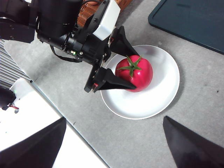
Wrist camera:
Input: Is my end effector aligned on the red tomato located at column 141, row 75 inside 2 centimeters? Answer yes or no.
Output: No.
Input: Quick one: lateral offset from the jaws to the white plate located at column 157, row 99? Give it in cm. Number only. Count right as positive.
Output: +9.2
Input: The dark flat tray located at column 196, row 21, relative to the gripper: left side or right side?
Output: right
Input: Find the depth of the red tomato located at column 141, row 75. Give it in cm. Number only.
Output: 30.6
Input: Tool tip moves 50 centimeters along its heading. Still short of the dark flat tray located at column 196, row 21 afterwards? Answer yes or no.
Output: No.
